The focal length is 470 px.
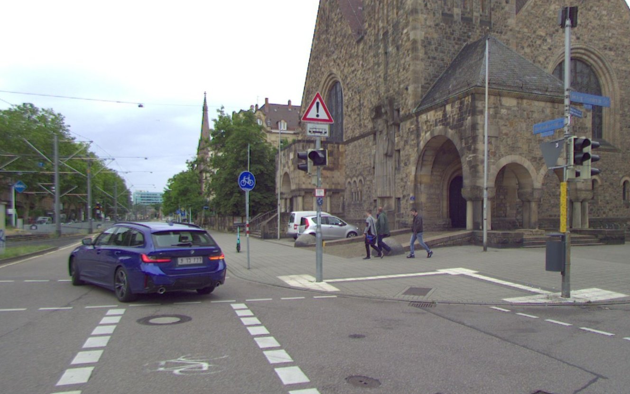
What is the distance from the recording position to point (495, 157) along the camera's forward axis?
67.1ft

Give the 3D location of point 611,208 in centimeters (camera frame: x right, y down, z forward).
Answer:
(2108, 77, 3196)

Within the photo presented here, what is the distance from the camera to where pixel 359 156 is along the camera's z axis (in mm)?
32632

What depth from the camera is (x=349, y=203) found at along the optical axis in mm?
34235

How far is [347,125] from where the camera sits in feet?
114

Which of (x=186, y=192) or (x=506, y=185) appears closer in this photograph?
(x=506, y=185)

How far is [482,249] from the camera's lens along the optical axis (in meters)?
17.7

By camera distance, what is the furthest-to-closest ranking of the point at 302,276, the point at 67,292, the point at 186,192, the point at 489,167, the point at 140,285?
the point at 186,192
the point at 489,167
the point at 302,276
the point at 67,292
the point at 140,285

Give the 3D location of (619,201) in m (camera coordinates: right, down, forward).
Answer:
(21.87, 0.27, 32.24)

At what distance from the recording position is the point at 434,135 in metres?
23.4

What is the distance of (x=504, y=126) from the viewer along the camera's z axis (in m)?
20.6

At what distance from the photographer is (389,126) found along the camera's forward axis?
28386 mm

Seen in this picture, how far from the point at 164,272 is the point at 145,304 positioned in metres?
0.68

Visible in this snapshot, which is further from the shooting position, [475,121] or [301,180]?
[301,180]

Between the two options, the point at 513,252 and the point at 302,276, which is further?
the point at 513,252

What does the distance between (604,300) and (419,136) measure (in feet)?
55.2

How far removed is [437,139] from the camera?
79.0 feet

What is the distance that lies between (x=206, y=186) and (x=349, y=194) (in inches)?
817

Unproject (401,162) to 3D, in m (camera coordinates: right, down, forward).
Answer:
(4.97, -1.92, 26.72)

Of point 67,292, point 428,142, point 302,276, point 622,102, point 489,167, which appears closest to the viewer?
point 67,292

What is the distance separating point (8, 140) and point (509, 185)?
270 feet

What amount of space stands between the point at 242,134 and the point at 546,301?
135 feet

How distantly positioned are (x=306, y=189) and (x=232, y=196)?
14.7m
